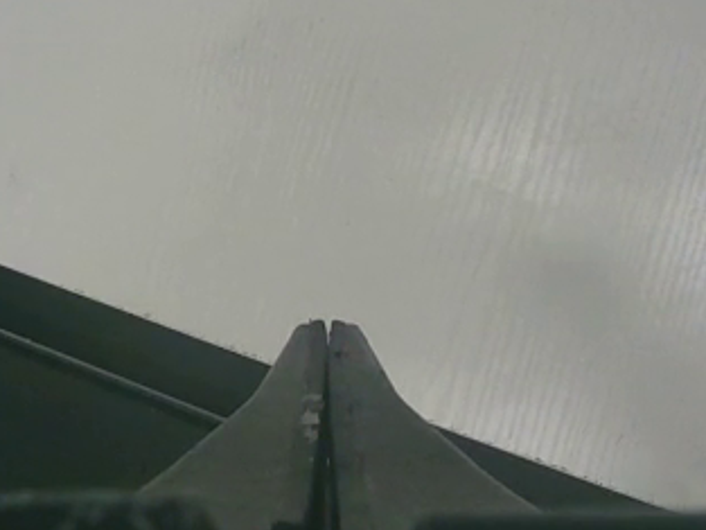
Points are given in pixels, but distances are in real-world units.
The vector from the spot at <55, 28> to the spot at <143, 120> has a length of 2.6 inches.
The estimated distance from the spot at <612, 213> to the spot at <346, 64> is 5.0 inches.
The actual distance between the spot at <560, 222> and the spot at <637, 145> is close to 1.6 inches.
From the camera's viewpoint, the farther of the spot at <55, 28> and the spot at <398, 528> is the spot at <55, 28>.
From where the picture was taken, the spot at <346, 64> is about 14.7 inches away.
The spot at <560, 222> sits 14.0 inches from the camera.
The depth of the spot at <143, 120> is 15.9 inches.
